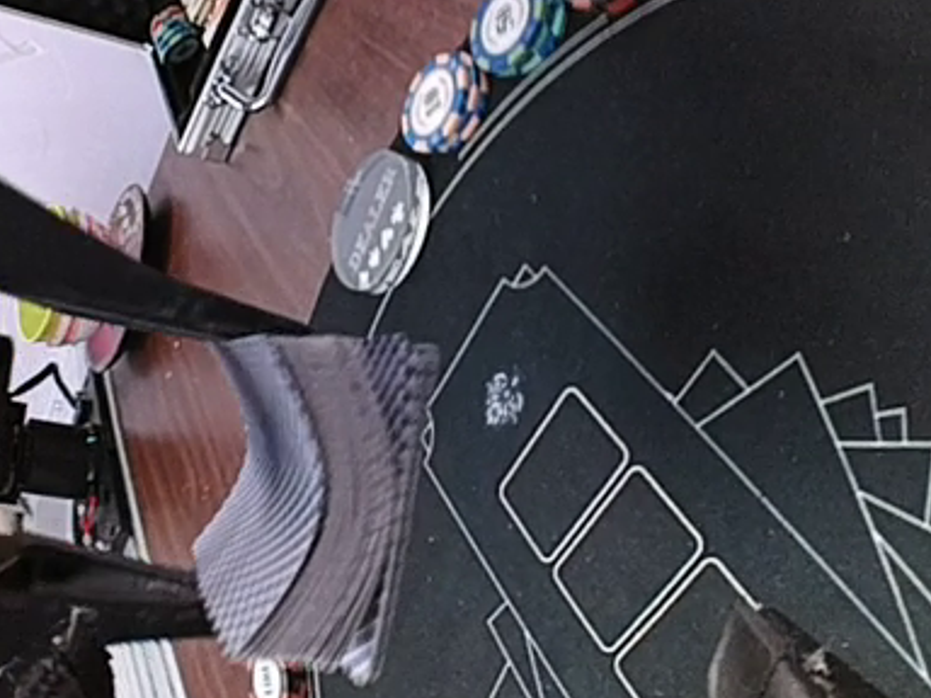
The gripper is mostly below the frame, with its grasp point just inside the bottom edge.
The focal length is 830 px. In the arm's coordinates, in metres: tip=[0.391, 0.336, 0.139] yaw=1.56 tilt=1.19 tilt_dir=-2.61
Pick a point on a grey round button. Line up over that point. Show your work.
Grey round button: pixel (377, 219)
Where the gripper would land: (836, 617)
Offset right in the image ≈ -0.159 m
Offset up in the image ≈ 0.172 m
Image right, in the arm's axes = (cos(yaw), sin(yaw)) = (cos(1.56), sin(1.56)) = (0.011, 1.000)
Image up, in the arm's axes = (-sin(yaw), cos(yaw)) = (-1.000, 0.011)
Move = offset right * image right + offset up * image up = -0.159 * (0.011, 1.000) + 0.172 * (-1.000, 0.011) = (-0.174, -0.157) m
New position = tip + move = (0.391, 0.336) + (-0.174, -0.157) = (0.217, 0.179) m
Distance to move = sqrt((-0.174)^2 + (-0.157)^2) = 0.234 m
Lined up before the move (within 0.02 m)? 0.234 >= 0.02, so no
